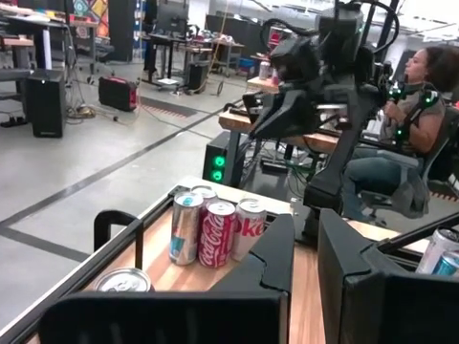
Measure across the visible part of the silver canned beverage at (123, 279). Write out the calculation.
True size ≈ 5.3 cm
Edges: (99, 279), (150, 280)
Size in the image = √((150 − 99)² + (280 − 279)²) = 51 px
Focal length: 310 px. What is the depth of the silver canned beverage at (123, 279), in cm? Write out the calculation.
Distance = focal length × true size ÷ size in the image = 310 × 5.3 ÷ 51 = 32.2 cm
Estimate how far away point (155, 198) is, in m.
2.50
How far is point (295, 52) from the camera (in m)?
0.40
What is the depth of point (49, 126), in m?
3.18
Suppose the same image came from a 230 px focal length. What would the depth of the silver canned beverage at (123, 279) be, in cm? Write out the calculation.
Distance = focal length × true size ÷ size in the image = 230 × 5.3 ÷ 51 = 23.9 cm
